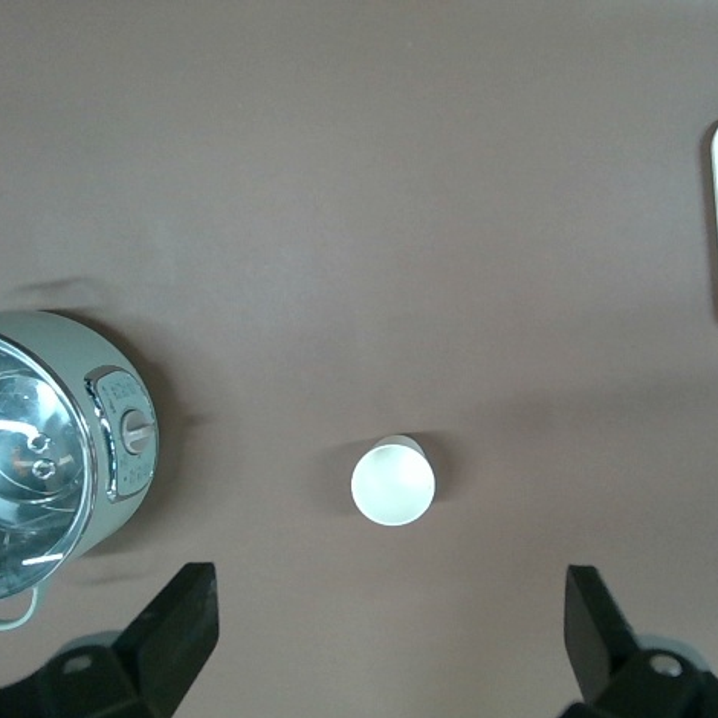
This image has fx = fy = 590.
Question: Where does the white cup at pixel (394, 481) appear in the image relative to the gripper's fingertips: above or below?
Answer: The white cup at pixel (394, 481) appears above the gripper's fingertips in the image.

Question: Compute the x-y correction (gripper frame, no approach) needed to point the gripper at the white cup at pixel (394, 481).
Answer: Shift 21 mm to the left and 70 mm down.

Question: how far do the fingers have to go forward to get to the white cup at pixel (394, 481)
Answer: 374 mm along the approach axis.

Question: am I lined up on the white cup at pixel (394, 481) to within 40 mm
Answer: no

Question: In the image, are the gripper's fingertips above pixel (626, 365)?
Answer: No.

